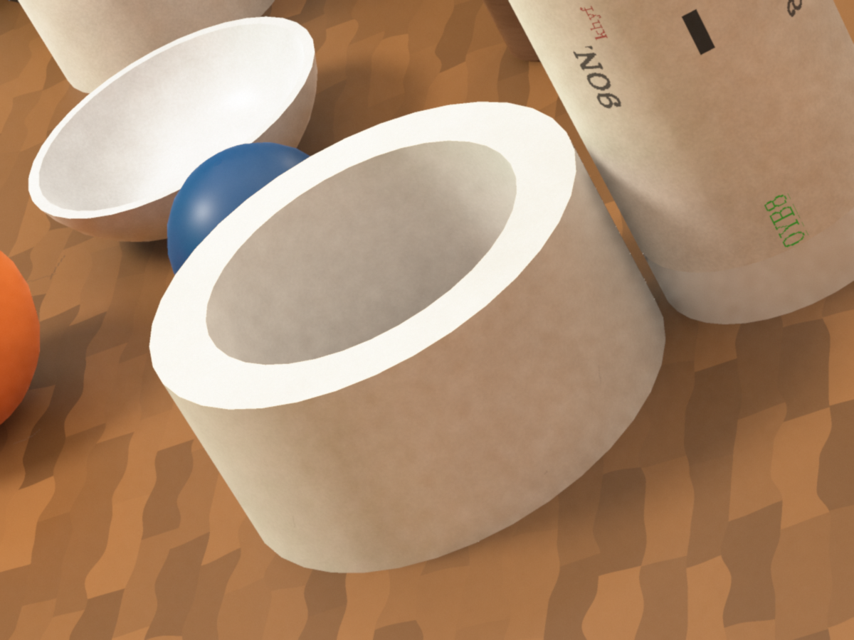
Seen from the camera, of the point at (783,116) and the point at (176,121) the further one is the point at (176,121).
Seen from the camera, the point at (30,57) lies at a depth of 102 centimeters.
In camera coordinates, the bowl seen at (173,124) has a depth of 91 centimeters.
